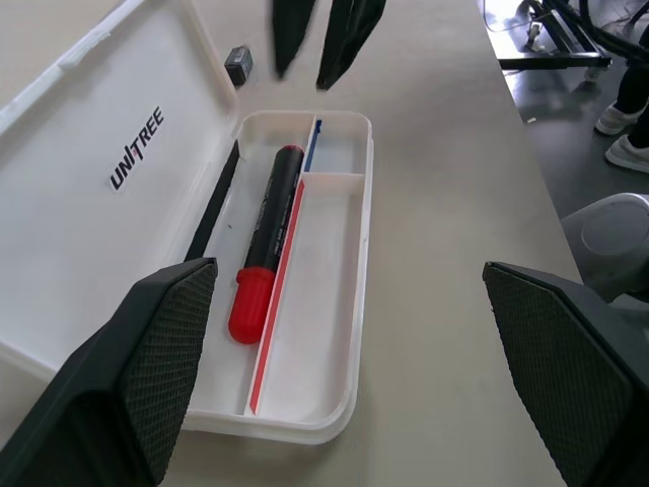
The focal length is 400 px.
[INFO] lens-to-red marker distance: 20 centimeters
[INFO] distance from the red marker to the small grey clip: 17 centimeters
